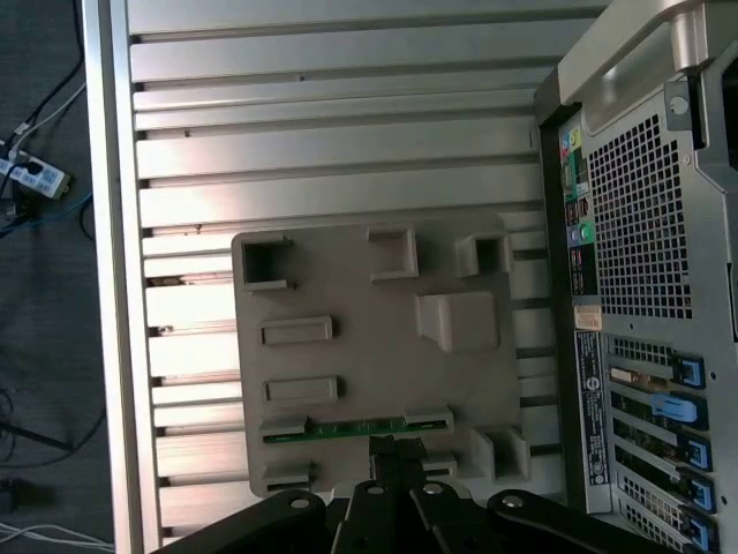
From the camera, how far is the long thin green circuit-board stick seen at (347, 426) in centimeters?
Estimated at 34.9 centimetres.
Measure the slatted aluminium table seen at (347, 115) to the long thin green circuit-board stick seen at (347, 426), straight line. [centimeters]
24.6 centimetres or so.
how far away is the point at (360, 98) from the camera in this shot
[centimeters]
The depth is 37.1 centimetres.
